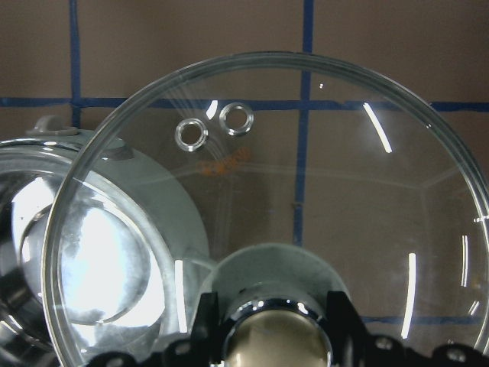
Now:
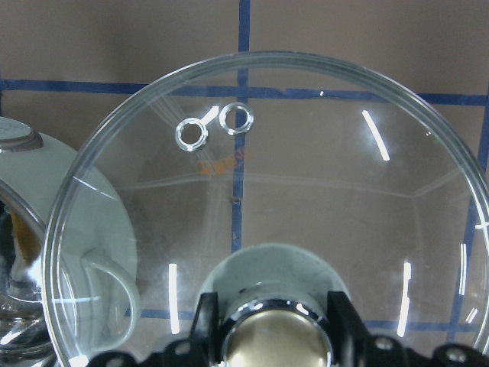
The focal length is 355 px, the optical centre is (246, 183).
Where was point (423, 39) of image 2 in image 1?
[468, 53]
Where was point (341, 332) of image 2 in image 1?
on the gripper
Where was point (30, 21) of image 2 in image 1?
[108, 44]
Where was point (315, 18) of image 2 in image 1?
[370, 37]
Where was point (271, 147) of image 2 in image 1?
[330, 154]
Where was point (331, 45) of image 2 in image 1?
[385, 60]
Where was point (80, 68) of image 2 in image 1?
hidden
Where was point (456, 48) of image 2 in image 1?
out of view
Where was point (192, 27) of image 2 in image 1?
[258, 47]
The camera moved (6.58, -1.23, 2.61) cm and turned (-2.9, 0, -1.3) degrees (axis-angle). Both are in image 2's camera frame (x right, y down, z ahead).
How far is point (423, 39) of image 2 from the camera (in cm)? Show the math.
In image 1: (468, 53)
Lens distortion: small
With the camera's turn undone = (468, 53) rotated by (2.9, 0, 1.3) degrees = (476, 37)
Shift in x = 476 - 423 = 53 px
Pixels from centre = 476 - 246 = 230 px
Depth = (focal length × move right - pixels from centre × move ahead) / shift = (355 × 6.58 - 230 × 2.61) / 53 = (2335.9 - 600.3) / 53 = 1735.6 / 53 = 32.7 cm
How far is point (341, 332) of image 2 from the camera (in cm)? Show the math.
In image 1: it moves with the camera, so can't triangulate
Depth ≈ 12.9 cm
